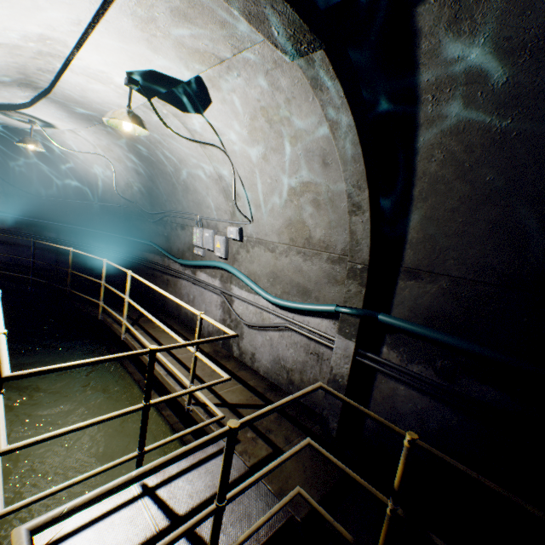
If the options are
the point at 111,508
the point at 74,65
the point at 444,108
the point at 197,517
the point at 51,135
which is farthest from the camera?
the point at 51,135

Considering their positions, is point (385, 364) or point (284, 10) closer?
point (284, 10)

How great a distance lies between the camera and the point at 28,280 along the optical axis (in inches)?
296

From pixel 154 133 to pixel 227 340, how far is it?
12.8 ft

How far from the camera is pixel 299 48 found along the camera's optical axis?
1854 mm

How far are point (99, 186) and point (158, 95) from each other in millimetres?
5275

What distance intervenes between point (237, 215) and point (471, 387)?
155 inches

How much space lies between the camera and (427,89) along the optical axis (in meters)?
1.98

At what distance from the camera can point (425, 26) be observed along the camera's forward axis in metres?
1.67

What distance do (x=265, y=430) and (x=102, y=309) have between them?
4.68 metres

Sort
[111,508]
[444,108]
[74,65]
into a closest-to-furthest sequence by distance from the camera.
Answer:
1. [444,108]
2. [111,508]
3. [74,65]

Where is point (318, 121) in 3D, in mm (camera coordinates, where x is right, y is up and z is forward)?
(461, 1502, 2707)

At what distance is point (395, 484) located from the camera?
177 centimetres

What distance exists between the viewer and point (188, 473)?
260 centimetres

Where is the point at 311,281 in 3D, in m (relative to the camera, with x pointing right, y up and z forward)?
(0.56, -0.13, 3.92)

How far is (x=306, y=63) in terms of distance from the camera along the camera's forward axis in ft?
6.52

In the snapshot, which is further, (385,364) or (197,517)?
(385,364)

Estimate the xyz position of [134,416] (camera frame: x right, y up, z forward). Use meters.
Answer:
(-2.30, -2.40, 4.53)

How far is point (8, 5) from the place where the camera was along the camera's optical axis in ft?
6.82

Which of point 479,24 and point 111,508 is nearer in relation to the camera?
point 479,24

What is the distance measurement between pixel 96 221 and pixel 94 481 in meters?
6.78

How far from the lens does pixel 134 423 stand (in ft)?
14.4

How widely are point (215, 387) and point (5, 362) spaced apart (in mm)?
2680
